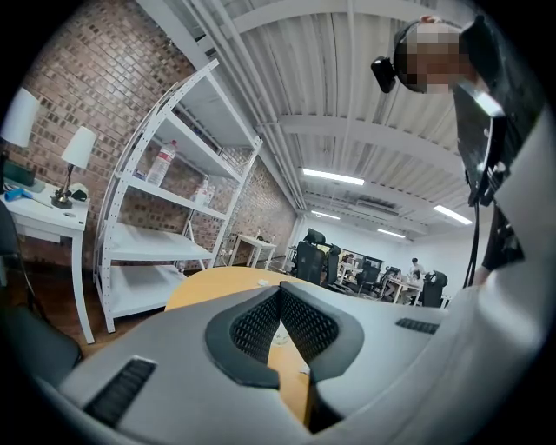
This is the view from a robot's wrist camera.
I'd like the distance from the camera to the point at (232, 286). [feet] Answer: 1.7 ft
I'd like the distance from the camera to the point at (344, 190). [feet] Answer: 12.3 ft
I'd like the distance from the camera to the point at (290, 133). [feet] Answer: 7.5 ft
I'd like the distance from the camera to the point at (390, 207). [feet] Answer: 11.5 ft
